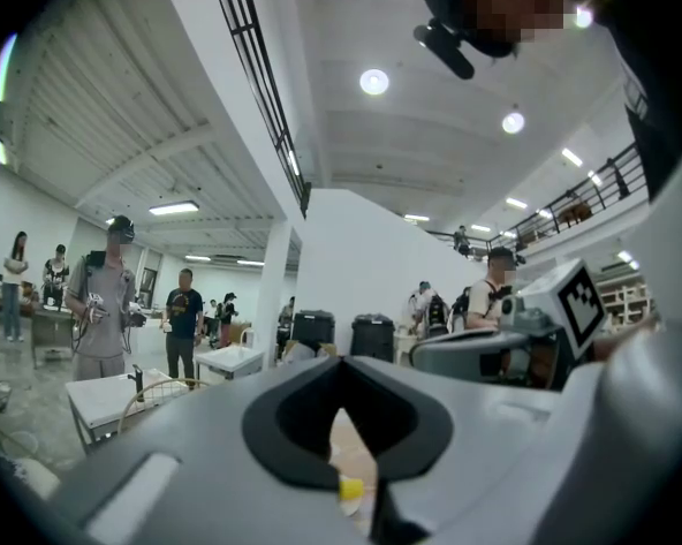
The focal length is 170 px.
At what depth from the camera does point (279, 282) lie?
2312mm

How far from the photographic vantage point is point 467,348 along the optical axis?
125 millimetres

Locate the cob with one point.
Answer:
(350, 487)

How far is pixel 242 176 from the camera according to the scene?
73.24 inches

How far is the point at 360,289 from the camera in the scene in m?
3.12

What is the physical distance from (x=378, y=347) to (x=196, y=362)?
7.143ft

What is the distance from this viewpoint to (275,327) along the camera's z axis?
220.6 centimetres

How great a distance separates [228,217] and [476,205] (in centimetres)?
945.0

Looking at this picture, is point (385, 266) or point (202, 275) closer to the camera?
point (385, 266)

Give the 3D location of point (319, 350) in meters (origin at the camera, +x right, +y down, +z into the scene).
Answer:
(-0.213, 0.796, 1.655)

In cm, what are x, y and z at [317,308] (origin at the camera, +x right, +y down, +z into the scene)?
(-42.0, 63.9, 303.0)

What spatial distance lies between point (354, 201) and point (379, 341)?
2.85 metres

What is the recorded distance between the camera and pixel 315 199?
3.61 metres

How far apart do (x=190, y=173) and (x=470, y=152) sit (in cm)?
730.4

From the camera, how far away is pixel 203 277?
5.08 metres

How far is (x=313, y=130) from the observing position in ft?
11.21

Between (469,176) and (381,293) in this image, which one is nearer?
(381,293)

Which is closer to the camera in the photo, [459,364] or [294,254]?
[459,364]
